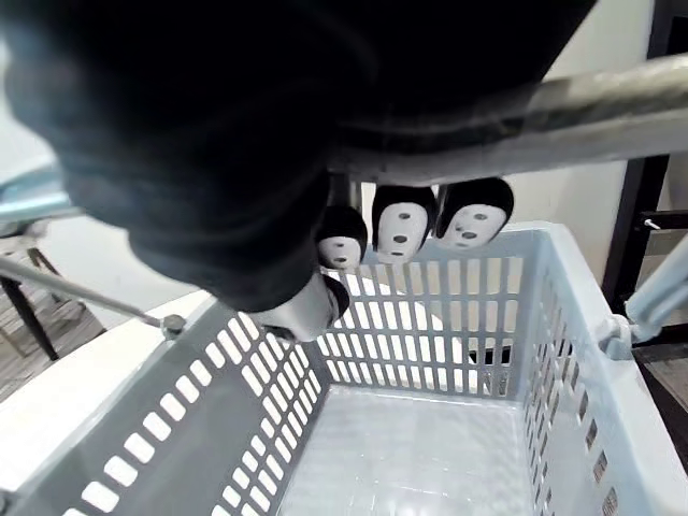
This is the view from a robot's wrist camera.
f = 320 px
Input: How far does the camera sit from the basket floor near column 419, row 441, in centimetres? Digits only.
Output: 30.5
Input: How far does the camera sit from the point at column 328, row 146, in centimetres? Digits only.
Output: 5.8
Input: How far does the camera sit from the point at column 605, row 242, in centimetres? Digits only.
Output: 56.1
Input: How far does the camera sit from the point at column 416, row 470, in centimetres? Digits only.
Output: 28.7
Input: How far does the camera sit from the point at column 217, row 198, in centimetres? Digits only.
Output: 5.3
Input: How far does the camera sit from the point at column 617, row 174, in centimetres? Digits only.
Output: 51.0
